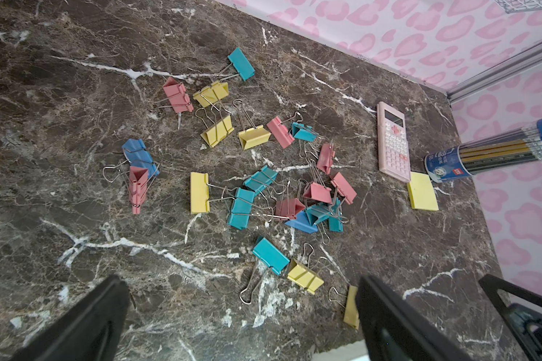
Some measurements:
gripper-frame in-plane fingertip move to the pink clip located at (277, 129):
61 mm right and 73 mm down
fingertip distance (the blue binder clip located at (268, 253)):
270 mm
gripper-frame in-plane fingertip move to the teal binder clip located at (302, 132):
106 mm right and 83 mm down
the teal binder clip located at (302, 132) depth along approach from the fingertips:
336 mm
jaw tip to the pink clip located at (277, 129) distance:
340 mm
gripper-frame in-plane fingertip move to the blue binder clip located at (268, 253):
37 mm right and 193 mm down
